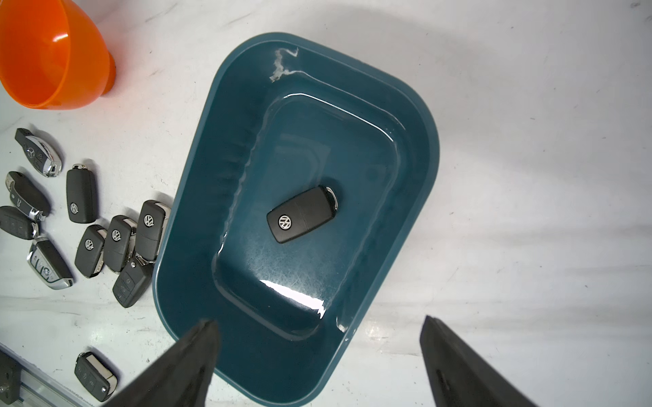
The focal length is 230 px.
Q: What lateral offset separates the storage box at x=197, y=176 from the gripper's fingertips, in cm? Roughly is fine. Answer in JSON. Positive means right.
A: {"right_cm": -10}
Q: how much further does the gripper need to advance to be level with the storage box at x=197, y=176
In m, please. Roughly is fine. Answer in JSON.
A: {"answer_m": 0.12}
